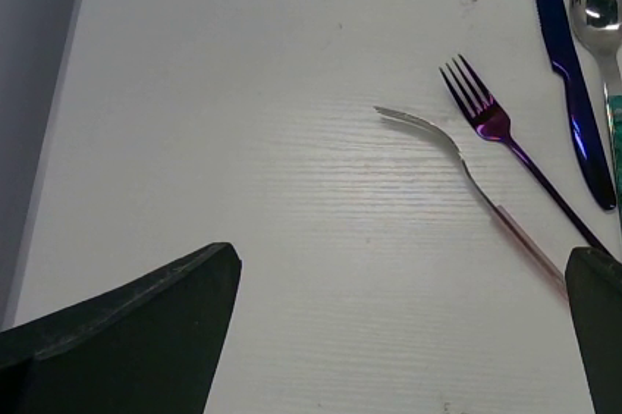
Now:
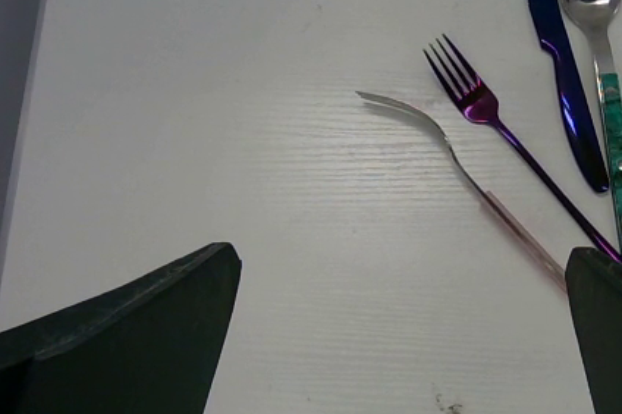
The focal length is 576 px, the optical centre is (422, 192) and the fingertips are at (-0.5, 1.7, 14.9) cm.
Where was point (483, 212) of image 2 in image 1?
[494, 226]
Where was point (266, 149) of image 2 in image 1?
[284, 159]
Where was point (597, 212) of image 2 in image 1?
[605, 228]
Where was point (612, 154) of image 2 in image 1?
[620, 173]
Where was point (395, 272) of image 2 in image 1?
[407, 282]
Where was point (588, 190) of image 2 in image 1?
[597, 207]
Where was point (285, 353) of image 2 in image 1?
[296, 358]
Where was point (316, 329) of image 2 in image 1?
[327, 336]
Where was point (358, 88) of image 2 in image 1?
[376, 104]
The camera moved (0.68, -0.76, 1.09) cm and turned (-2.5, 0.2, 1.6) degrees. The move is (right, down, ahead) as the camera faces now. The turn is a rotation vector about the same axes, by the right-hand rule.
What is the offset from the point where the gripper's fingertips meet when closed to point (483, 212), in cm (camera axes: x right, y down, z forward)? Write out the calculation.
In image 1: (494, 226)
Lens distortion: small
Without the rotation = (494, 226) rotated by (2.5, -0.2, -1.6) degrees = (492, 199)
Disparity in y = 199 - 212 = -13 px
Pixels from centre = 199 - 192 = 7 px
Depth = (focal length * move down - pixels from centre * move ahead) / disparity = (576 * (-0.76) - 7 * 1.09) / (-13) = (-437.76 - 7.63) / (-13) = -445.39 / (-13) = 34.3 cm
Right of the camera = (x - centre x) * depth / focal length = (483 - 422) * 34.3 / 576 = 3.6 cm
Down from the camera = (y - centre y) * depth / focal length = (212 - 192) * 34.3 / 576 = 1.2 cm
From the fingertips = (right, down, depth) - fingertips = (3.6, 1.2, 34.3) - (-0.5, 1.7, 14.9) = (4.1, -0.5, 19.4) cm
Between the fingers? no
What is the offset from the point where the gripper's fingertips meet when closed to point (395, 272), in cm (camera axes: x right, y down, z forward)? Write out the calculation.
In image 1: (407, 282)
Lens distortion: small
Without the rotation = (407, 282) rotated by (2.5, -0.2, -1.6) degrees = (407, 257)
Disparity in y = 257 - 272 = -15 px
Pixels from centre = 257 - 192 = 65 px
Depth = (focal length * move down - pixels from centre * move ahead) / disparity = (576 * (-0.76) - 65 * 1.09) / (-15) = (-437.76 - 70.85) / (-15) = -508.61 / (-15) = 33.9 cm
Right of the camera = (x - centre x) * depth / focal length = (395 - 422) * 33.9 / 576 = -1.6 cm
Down from the camera = (y - centre y) * depth / focal length = (272 - 192) * 33.9 / 576 = 4.7 cm
From the fingertips = (right, down, depth) - fingertips = (-1.6, 4.7, 33.9) - (-0.5, 1.7, 14.9) = (-1.1, 3.0, 19.0) cm
Between the fingers? no
